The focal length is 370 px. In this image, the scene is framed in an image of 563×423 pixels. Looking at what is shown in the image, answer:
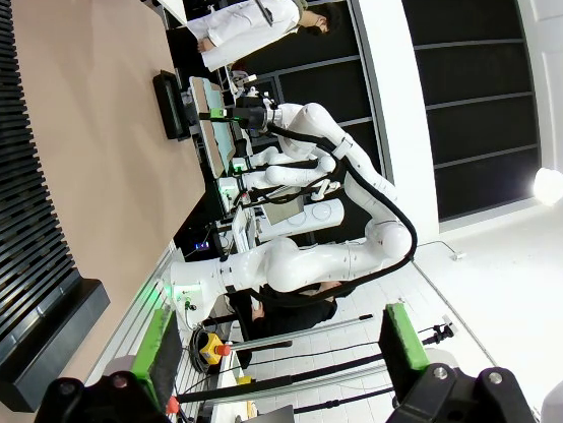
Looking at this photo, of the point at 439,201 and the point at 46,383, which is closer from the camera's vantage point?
the point at 46,383

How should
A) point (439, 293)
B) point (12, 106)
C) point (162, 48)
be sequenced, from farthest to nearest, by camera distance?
1. point (439, 293)
2. point (162, 48)
3. point (12, 106)

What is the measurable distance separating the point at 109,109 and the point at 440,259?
16.160 ft

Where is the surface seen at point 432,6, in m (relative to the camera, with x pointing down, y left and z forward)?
(-2.924, -2.153, 4.393)

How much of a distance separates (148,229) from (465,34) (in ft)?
18.25

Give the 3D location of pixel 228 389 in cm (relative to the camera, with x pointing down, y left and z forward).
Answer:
(39.8, 11.9, 75.2)

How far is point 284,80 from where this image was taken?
4.79 metres

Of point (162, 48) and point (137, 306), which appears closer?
point (137, 306)

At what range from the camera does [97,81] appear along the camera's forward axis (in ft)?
1.72

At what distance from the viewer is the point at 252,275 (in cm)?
105.8

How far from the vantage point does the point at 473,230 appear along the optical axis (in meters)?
5.18

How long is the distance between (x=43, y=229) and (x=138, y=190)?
33.3 cm

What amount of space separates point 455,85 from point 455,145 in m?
0.91

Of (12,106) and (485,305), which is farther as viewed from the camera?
(485,305)

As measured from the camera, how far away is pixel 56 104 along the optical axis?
39.8 centimetres

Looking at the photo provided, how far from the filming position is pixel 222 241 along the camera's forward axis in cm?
238.3

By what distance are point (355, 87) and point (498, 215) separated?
3.14 metres

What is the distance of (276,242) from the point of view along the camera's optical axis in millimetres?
1090

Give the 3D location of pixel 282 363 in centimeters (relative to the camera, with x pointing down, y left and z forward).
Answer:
(164.3, -0.5, 376.2)

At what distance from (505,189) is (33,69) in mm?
6435

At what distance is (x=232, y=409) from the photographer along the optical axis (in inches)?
42.80

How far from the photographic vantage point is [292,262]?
1.02 meters

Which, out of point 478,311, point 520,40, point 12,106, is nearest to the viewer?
point 12,106
